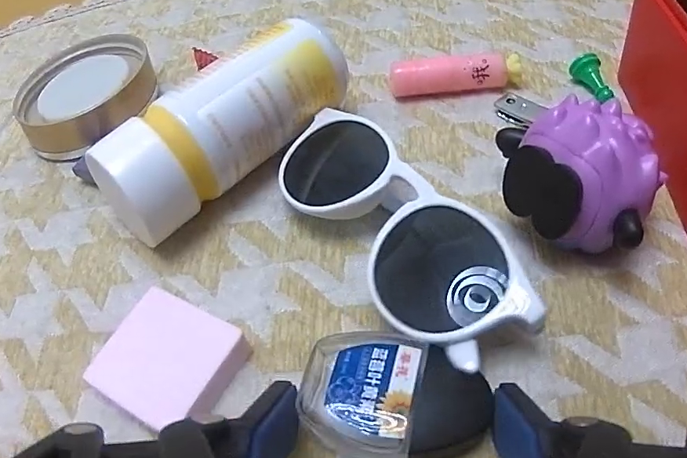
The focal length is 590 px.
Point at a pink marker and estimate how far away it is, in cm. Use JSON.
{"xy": [473, 72], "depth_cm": 25.1}
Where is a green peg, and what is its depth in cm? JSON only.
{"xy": [587, 69], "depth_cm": 25.6}
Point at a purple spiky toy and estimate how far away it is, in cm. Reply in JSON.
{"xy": [587, 179], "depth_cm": 17.4}
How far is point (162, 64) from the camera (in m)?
0.292
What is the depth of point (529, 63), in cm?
27.6
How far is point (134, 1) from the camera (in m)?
0.347
